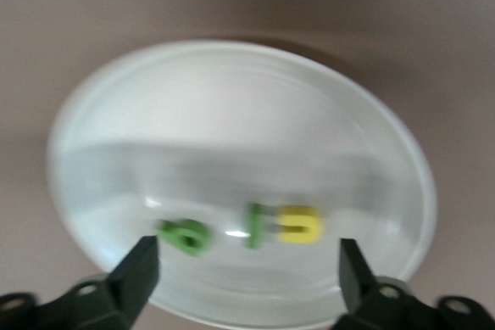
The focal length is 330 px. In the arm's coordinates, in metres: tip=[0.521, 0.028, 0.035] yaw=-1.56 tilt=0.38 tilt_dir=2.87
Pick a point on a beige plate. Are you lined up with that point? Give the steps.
Beige plate: pixel (238, 109)
Spot straight below the gripper: (261, 201)
Gap right in the picture ≈ -0.010 m
Gap up in the picture ≈ 0.060 m
Picture right, in the arm's axes = (cos(yaw), sin(yaw)) = (cos(-1.56), sin(-1.56)) = (0.011, -1.000)
Picture up, in the arm's axes = (-sin(yaw), cos(yaw)) = (1.000, 0.011)
Move = gap right * picture right + gap up * picture up = -0.010 * (0.011, -1.000) + 0.060 * (1.000, 0.011) = (0.060, 0.011) m
New position = tip + move = (0.521, 0.028) + (0.060, 0.011) = (0.581, 0.039) m
Distance to move = sqrt(0.060^2 + 0.011^2) = 0.061 m
Lined up (within 0.02 m)? 0.061 >= 0.02, so no
